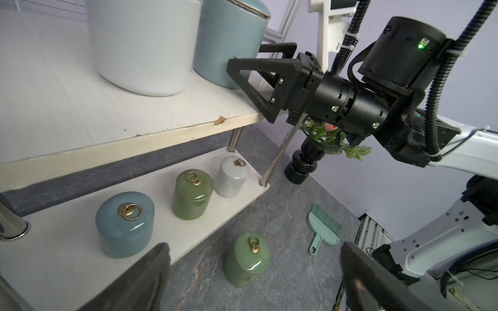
Seen from the camera, does reaching the white canister at pixel <232, 174> from its left put the hand between the pale blue canister at pixel <125, 214> and the white canister at pixel <232, 174>?
yes

From the camera's view, which side of the pale blue canister at pixel <125, 214> should you push, right or left, to slide it away from the white canister at pixel <232, 174>?
right

